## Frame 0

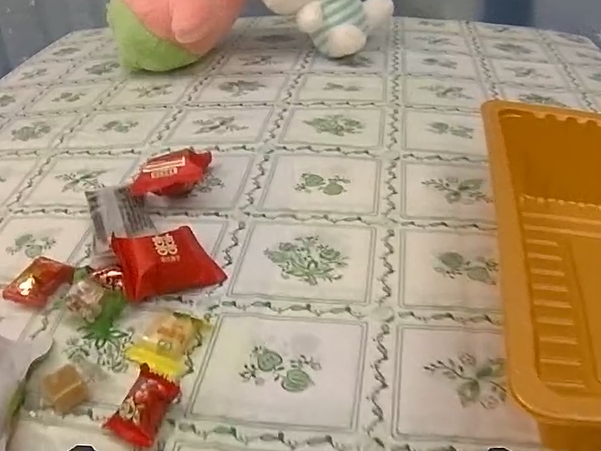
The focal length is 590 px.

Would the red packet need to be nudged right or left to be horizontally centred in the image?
Right
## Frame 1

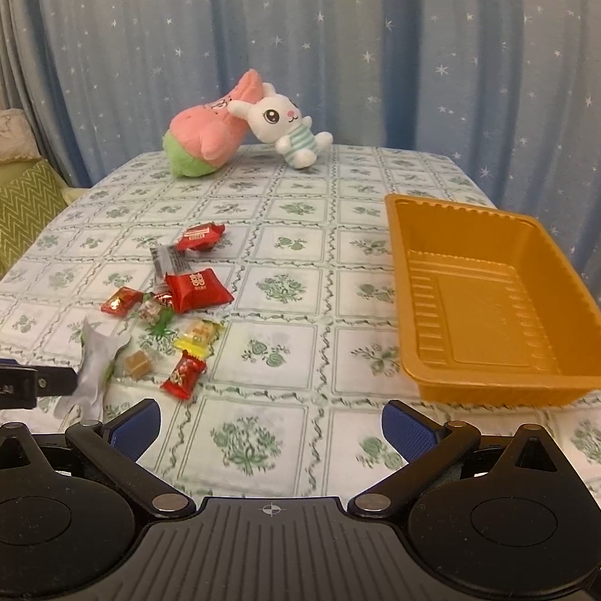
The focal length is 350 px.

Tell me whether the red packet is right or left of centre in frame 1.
Left
